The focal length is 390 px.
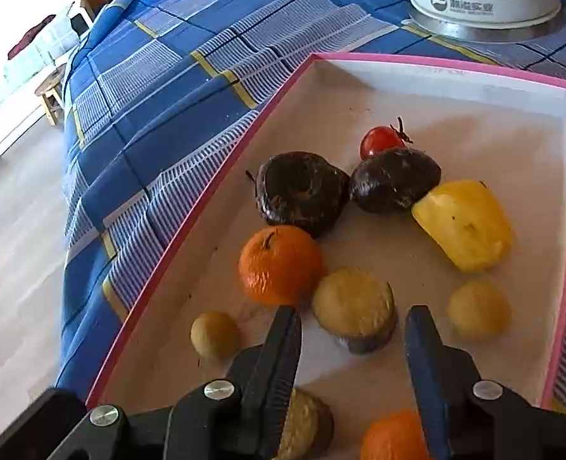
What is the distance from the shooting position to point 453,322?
0.478 ft

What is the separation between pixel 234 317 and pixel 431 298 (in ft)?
0.326

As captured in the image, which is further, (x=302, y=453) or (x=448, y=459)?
(x=302, y=453)

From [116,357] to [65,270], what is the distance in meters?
0.127

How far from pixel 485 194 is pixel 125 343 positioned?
0.191 m

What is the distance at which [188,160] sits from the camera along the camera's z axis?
28.8 cm

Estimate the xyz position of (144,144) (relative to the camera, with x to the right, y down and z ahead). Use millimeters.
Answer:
(-112, -66, 292)

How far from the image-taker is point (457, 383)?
76mm

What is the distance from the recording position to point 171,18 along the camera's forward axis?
53.1cm

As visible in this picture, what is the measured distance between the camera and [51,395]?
0.306 feet

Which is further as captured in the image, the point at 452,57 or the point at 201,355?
the point at 452,57

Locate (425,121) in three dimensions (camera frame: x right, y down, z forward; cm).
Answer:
(8.9, -6.9, 22.7)

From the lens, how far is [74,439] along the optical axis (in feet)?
0.210

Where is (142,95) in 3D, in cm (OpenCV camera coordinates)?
(-14.7, -13.1, 35.9)

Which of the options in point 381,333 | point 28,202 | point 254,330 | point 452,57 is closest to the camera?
point 381,333

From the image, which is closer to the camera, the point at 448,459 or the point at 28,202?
the point at 448,459

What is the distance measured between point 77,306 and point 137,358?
0.110m

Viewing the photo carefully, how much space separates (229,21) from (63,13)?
1.980m

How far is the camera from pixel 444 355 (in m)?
0.086

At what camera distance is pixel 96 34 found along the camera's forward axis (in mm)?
615

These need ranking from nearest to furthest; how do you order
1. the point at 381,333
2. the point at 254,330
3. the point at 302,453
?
the point at 302,453 → the point at 381,333 → the point at 254,330

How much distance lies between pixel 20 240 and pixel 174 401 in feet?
5.465

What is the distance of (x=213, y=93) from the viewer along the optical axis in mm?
306
